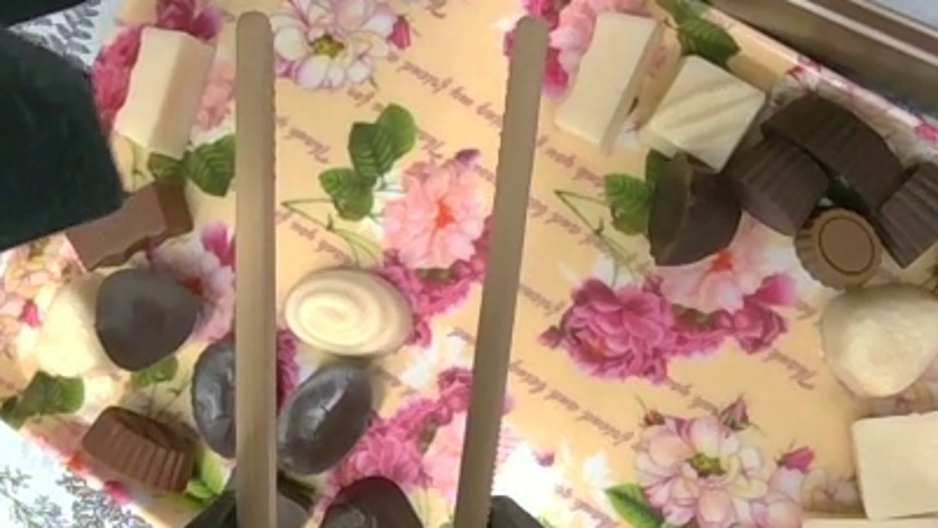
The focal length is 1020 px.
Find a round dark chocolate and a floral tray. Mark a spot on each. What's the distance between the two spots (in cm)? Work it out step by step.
Round dark chocolate: pixel (146, 307), depth ≈ 31.0 cm
Floral tray: pixel (674, 447), depth ≈ 29.4 cm
Offset across the image ≈ 16.3 cm
Depth offset = 31.0 - 29.4 = 1.6 cm
Total distance = √(offset across the image² + depth offset²) = √(16.3² + 1.6²) = 16.4 cm
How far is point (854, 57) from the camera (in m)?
0.25
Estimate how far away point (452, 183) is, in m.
0.30
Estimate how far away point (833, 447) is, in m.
0.28
